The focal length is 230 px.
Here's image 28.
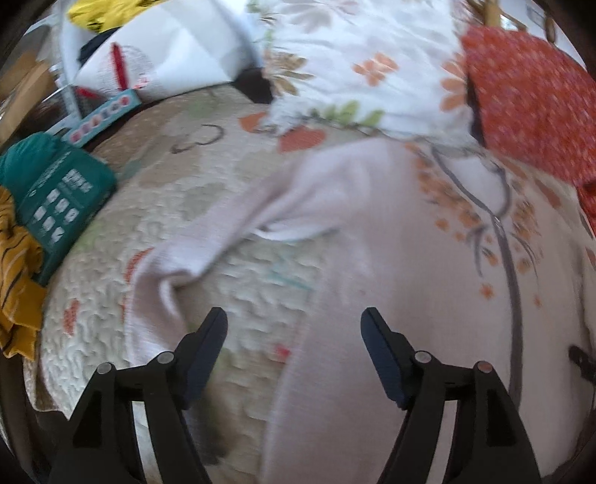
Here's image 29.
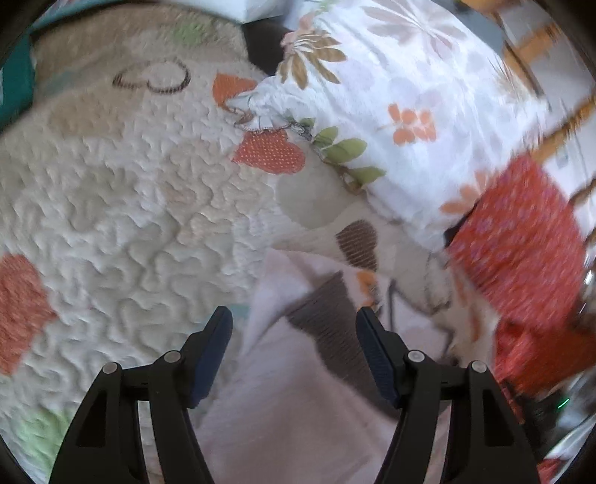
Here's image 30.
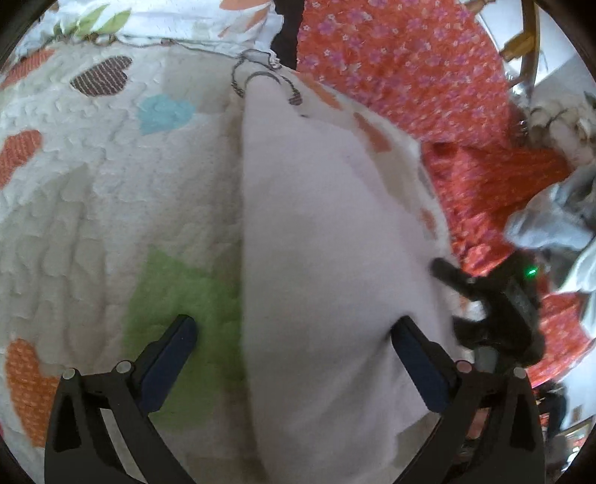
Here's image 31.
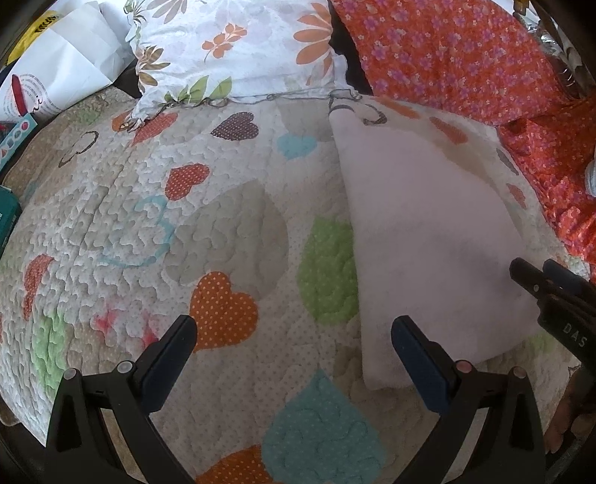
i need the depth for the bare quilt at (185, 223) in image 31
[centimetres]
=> About 20.3 cm from the camera.
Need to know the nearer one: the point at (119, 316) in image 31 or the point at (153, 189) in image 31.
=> The point at (119, 316) in image 31 is the nearer one.
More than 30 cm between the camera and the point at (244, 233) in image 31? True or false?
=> false
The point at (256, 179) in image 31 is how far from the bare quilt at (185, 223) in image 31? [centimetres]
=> Straight line: 8.8 cm.
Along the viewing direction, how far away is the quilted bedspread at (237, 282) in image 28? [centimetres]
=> Looks like 18.1 cm.
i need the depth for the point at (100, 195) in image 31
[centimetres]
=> Approximately 21.7 cm.
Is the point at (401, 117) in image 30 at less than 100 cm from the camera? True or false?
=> true
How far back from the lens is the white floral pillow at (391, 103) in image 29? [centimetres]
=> Somewhere near 24.9 cm.
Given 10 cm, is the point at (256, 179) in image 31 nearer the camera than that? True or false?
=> false
